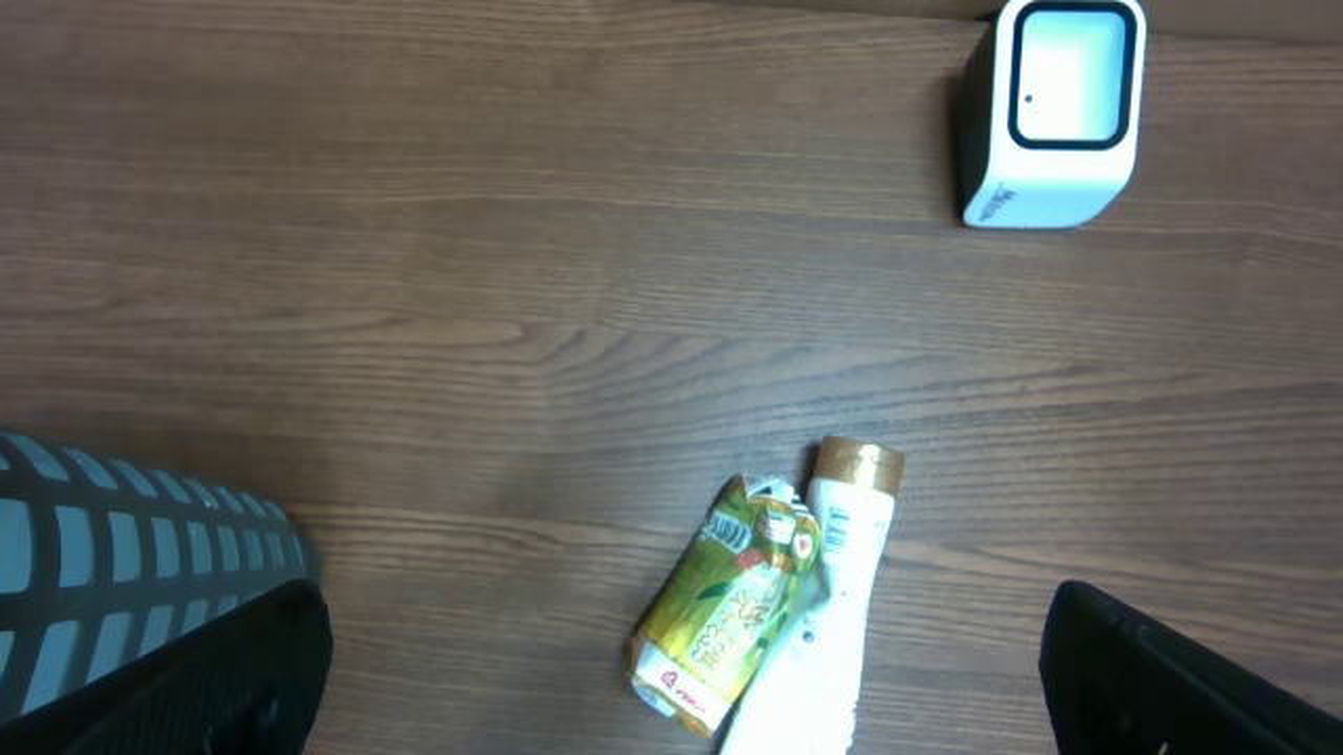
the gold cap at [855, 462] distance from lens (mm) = 377
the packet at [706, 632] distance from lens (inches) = 14.2
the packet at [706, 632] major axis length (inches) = 5.4
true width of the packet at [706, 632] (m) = 0.064
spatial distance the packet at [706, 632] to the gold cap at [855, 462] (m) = 0.122
